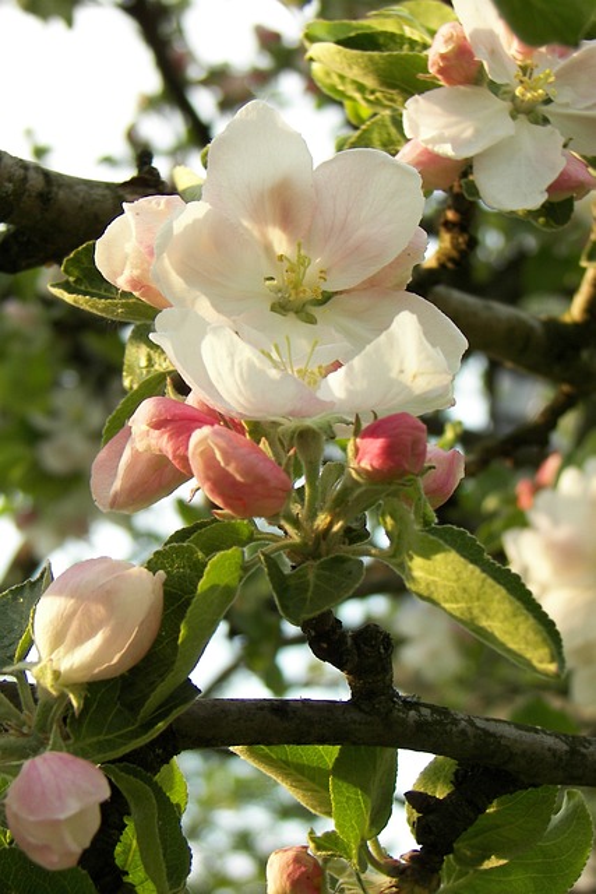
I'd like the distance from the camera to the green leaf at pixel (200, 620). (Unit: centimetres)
26.8 centimetres
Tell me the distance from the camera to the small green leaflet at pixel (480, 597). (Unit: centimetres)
25.7 centimetres
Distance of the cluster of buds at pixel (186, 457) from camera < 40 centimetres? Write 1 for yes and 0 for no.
1
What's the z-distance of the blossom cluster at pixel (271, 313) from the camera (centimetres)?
30.0 centimetres
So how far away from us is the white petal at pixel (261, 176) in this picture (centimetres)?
29.6 centimetres
